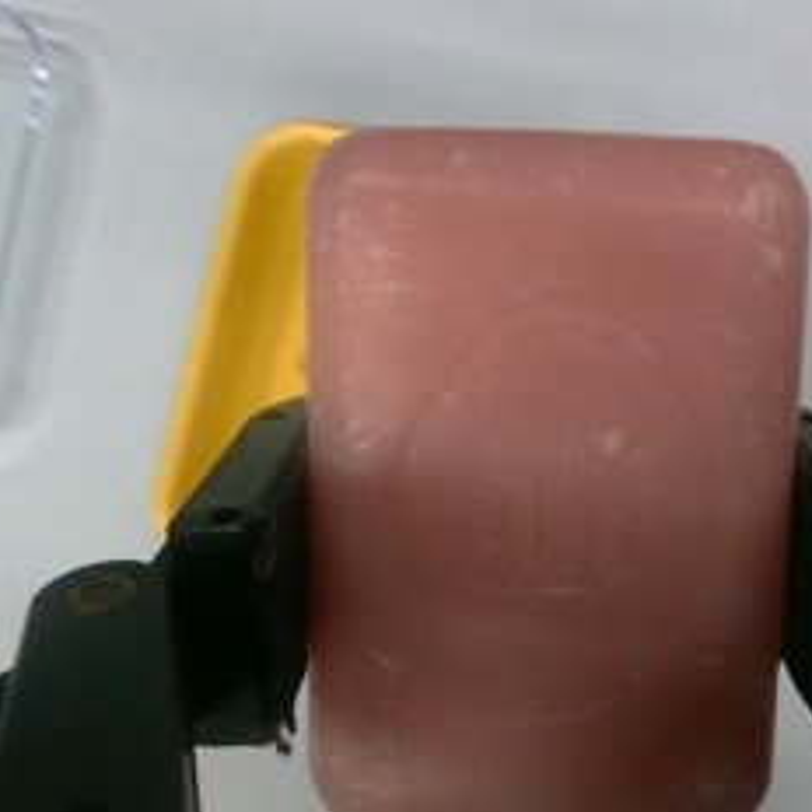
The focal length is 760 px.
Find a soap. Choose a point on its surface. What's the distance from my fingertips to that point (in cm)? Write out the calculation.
Where the fingertips would meet: at (517, 463), depth ~ 11.2 cm
Soap: at (558, 271), depth ~ 6.5 cm
Forward = object depth - fingertip depth = 6.5 - 11.2 = -4.7 cm
Right of the fingertips ~ 0.0 cm
Down from the fingertips ~ -1.9 cm
Straight-line distance = sqrt(forward**2 + right**2 + down**2) = sqrt((-4.7)**2 + 0.0**2 + (-1.9)**2) = 5.1 cm
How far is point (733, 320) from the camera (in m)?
0.066
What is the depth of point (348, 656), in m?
0.076
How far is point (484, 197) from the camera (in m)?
0.065
